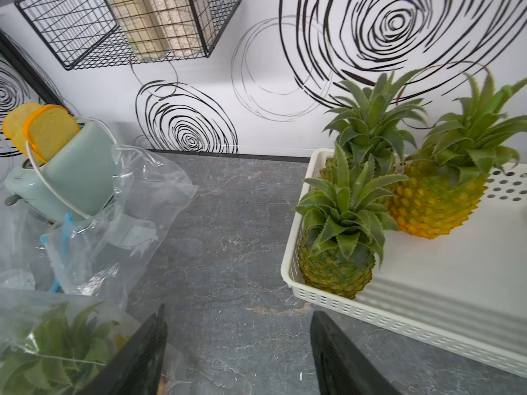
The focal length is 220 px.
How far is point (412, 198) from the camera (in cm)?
31.9
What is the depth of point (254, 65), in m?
0.441
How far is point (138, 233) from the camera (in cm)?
51.2
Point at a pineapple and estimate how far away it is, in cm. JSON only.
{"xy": [347, 221], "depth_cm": 21.7}
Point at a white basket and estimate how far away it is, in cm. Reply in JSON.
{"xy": [466, 291], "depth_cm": 30.8}
